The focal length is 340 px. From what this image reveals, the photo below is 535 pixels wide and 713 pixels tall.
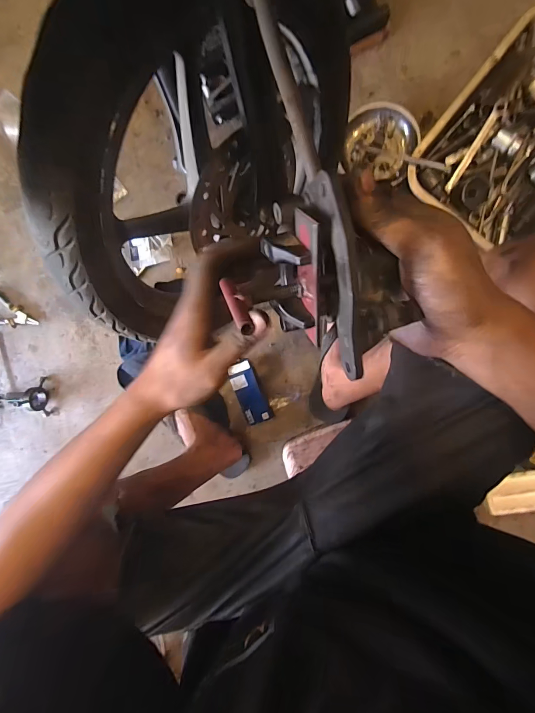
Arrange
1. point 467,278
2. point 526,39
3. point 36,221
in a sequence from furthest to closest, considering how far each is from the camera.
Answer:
point 526,39
point 36,221
point 467,278

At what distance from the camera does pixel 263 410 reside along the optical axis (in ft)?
2.443

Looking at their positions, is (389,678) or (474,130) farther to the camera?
(474,130)

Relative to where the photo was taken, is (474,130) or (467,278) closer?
(467,278)

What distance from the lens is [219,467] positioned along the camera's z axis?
0.700 m

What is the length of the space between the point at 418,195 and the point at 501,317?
1.683ft

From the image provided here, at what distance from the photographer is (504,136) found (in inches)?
25.17

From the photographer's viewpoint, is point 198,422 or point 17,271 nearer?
point 198,422

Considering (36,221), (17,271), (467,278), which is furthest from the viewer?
(17,271)

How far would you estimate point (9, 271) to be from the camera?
0.824 metres

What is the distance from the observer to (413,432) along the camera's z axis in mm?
343

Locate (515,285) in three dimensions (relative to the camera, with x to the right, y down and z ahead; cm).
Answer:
(19.8, -5.6, 27.8)

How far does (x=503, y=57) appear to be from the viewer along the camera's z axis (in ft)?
1.974

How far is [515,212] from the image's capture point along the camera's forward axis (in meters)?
0.680

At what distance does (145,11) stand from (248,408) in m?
0.612

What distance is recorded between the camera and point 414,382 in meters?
0.343

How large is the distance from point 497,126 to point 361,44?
1.006 feet

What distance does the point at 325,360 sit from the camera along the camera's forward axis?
67.1cm

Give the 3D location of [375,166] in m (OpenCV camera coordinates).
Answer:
(0.210, -0.370, 0.677)

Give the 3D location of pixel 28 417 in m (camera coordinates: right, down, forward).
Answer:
(-0.589, 0.149, 0.832)

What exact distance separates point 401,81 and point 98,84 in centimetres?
61.8

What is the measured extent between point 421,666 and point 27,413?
922mm

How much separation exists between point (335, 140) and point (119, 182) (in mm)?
478
